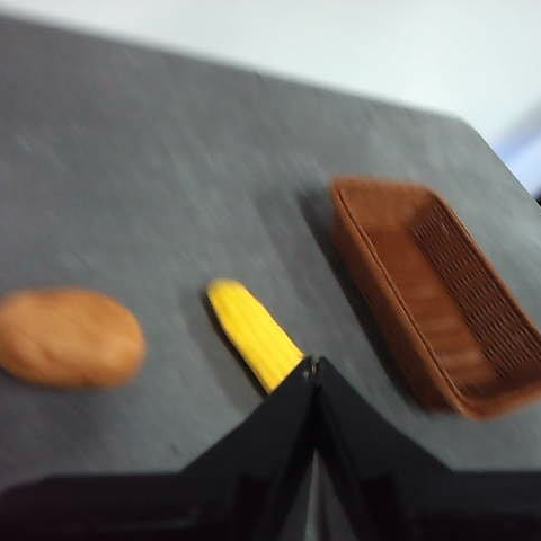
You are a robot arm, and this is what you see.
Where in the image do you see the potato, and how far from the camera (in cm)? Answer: <61, 336>, 30.5 cm
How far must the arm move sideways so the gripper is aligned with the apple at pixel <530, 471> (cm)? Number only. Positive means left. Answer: not in view
